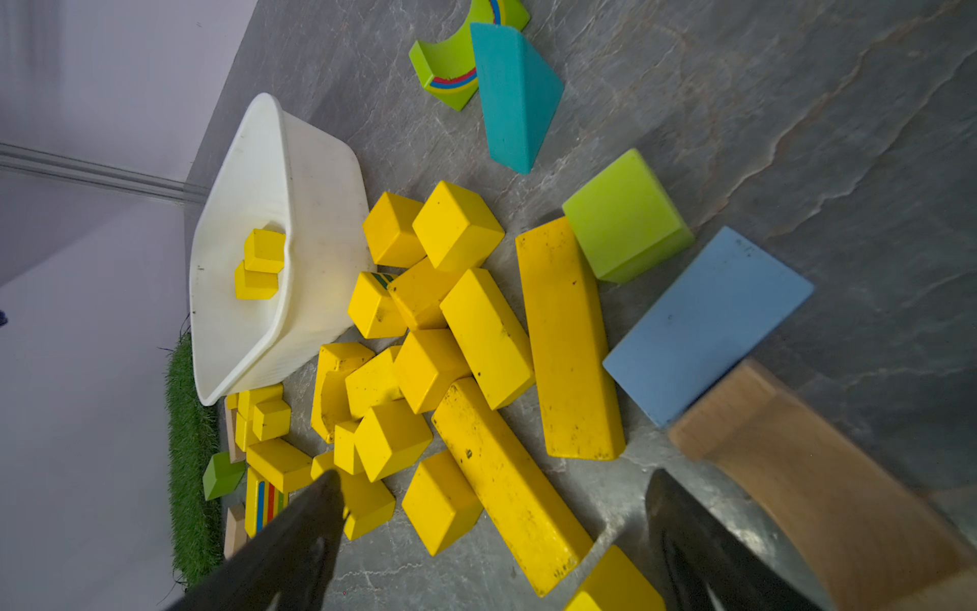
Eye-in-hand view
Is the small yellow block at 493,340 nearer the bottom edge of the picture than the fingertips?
No.
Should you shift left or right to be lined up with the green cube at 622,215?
Right, I think.
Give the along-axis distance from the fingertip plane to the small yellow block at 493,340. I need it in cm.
About 7.6 cm, forward only.
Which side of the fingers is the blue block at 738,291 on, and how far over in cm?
7.5 cm right to line up with the blue block at 738,291.
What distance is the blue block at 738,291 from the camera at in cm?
Estimated at 10.5 cm.
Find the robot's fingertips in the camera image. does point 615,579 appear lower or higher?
In the camera image, point 615,579 appears lower than the robot's fingertips.
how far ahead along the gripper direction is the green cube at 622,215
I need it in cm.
Close to 5.0 cm.
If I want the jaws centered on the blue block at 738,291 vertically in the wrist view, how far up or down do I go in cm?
That's 4.3 cm up, gripper frame.
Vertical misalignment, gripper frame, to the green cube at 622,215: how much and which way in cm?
Roughly 6.0 cm up.
